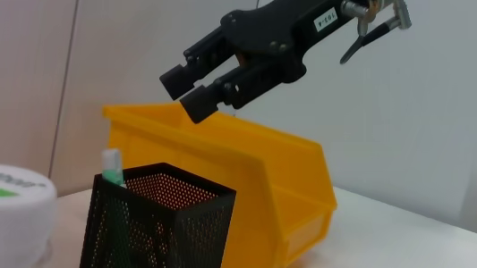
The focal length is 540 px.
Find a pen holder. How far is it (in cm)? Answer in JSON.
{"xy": [156, 238], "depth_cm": 34.0}
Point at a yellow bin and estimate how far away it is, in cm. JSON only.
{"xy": [267, 229], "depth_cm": 46.2}
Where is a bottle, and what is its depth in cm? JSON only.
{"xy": [27, 191], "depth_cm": 13.8}
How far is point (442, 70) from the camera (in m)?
0.801
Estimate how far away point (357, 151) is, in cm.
86.1
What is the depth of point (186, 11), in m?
0.719
